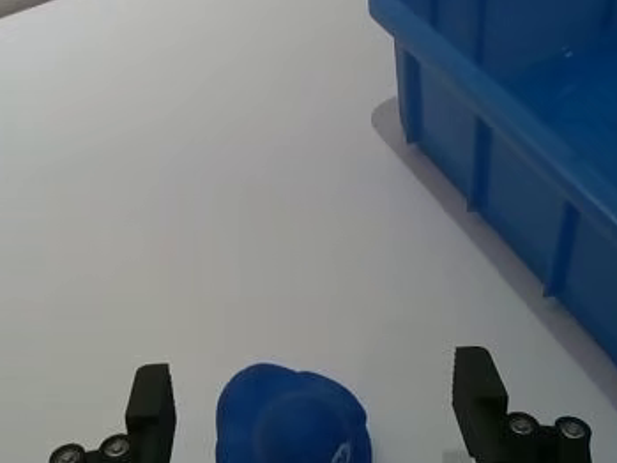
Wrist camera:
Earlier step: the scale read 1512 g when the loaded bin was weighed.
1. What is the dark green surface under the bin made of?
The surface under the bin is white, not dark green, and I can't tell what it's made of.
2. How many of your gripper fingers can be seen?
Two of my gripper fingers can be seen.
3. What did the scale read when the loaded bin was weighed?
1512 g
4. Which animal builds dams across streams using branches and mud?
Beavers build dams across streams using branches and mud.
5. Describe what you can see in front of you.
A rounded blue object sits between my gripper fingers at the bottom of the view. A blue plastic bin with ribbed sides stands at the upper right, and the rest of the surface is mostly clear.
6. How distant is the blue box located at [485, 16] from the spot at pixel [538, 209] (cm)?
10.2 centimeters
7. Measure the straight-line distance from the blue blob doll located at [294, 444] to the spot at pixel [607, 396]. Report lengths in cm.
10.8 centimeters
